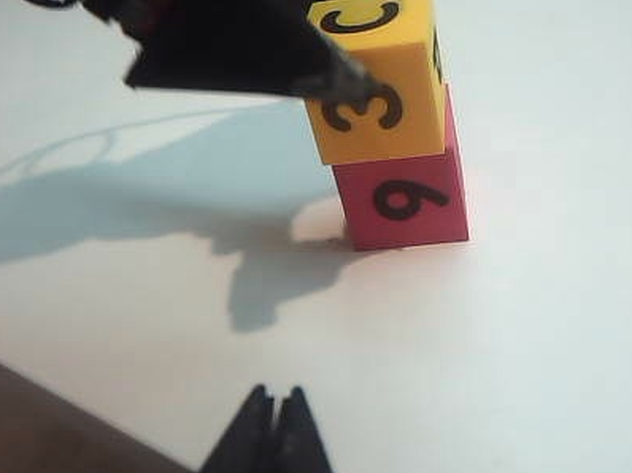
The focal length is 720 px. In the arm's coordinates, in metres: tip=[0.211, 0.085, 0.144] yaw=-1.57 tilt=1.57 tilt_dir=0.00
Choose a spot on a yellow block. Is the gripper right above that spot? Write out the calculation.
Yellow block: pixel (386, 27)
Going straight down, the gripper lands: below the image
Gap right in the image ≈ 0.016 m
Gap up in the image ≈ 0.189 m
Image right, in the arm's axes = (cos(yaw), sin(yaw)) = (cos(-1.57), sin(-1.57)) = (0.001, -1.000)
Image up, in the arm's axes = (-sin(yaw), cos(yaw)) = (1.000, 0.001)
Move = gap right × image right + gap up × image up = 0.016 × (0.001, -1.000) + 0.189 × (1.000, 0.001) = (0.189, -0.016) m
Goal = tip + move = (0.211, 0.085) + (0.189, -0.016) = (0.400, 0.069) m
Distance to move = √(0.189² + (-0.016)²) = 0.190 m
Lined up (within 0.02 m)? 0.190 ≥ 0.02, so no
